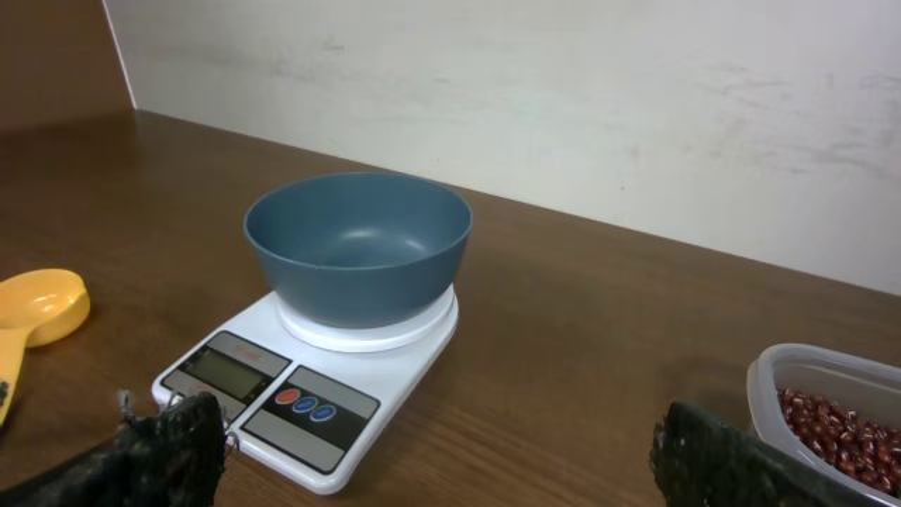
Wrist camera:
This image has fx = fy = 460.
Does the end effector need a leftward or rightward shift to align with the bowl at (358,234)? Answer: Left.
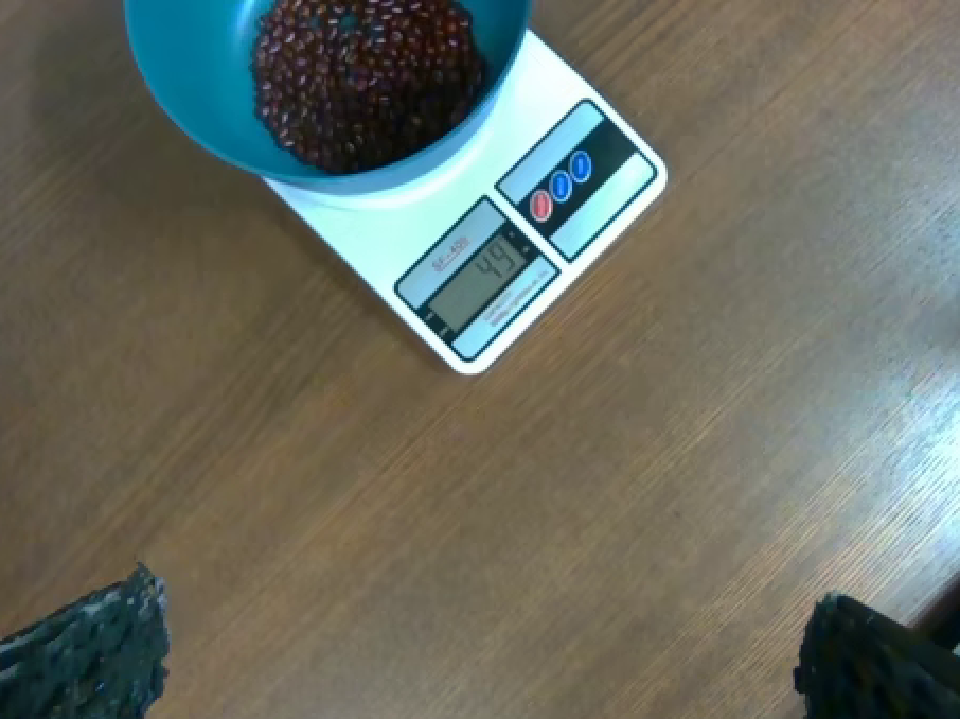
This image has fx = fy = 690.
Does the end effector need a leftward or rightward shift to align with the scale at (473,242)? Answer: Left.
